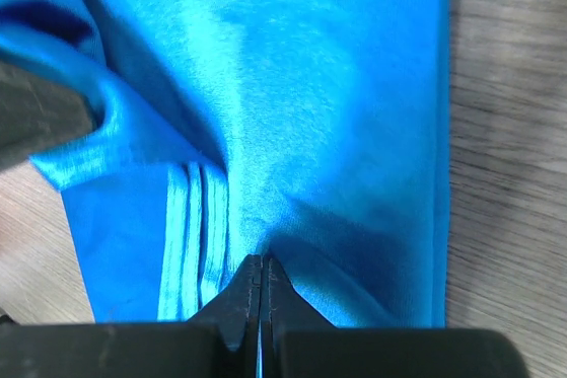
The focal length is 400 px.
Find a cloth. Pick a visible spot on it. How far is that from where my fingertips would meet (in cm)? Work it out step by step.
Where the fingertips would meet: at (262, 268), depth ~ 14.9 cm
Cloth: at (330, 130), depth ~ 11.3 cm
Forward = object depth - fingertip depth = 11.3 - 14.9 = -3.6 cm
Right of the fingertips ~ 2.0 cm
Down from the fingertips ~ -4.4 cm
Straight-line distance = sqrt(forward**2 + right**2 + down**2) = sqrt((-3.6)**2 + 2.0**2 + (-4.4)**2) = 6.0 cm
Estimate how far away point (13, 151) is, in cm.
11.5
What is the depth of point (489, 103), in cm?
9.3
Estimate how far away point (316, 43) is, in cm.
10.6
